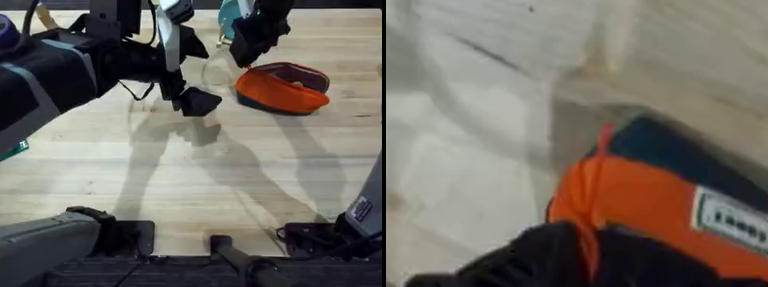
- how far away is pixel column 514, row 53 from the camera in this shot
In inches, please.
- Approximately 10.9 inches.
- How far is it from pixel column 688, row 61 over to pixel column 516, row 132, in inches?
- My estimate is 3.1 inches.
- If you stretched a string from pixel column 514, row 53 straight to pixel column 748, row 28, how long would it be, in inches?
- About 3.7 inches apart.
